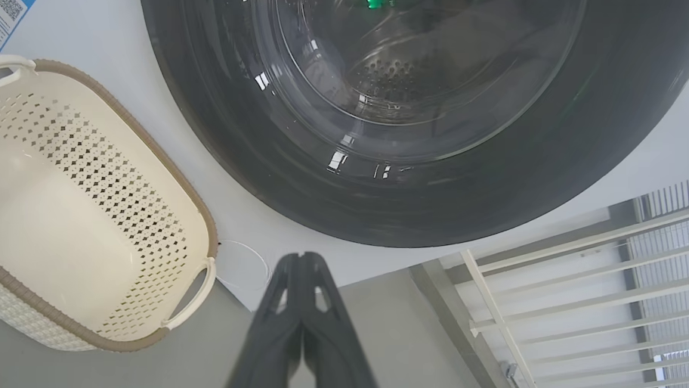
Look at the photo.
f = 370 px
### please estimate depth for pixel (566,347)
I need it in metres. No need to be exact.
1.59m

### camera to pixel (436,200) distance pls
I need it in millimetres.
398mm

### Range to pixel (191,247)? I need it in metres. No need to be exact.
0.45m

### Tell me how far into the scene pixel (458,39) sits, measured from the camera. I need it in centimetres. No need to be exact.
37cm

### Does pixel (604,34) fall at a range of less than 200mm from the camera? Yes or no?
No

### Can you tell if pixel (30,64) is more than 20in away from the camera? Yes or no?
No

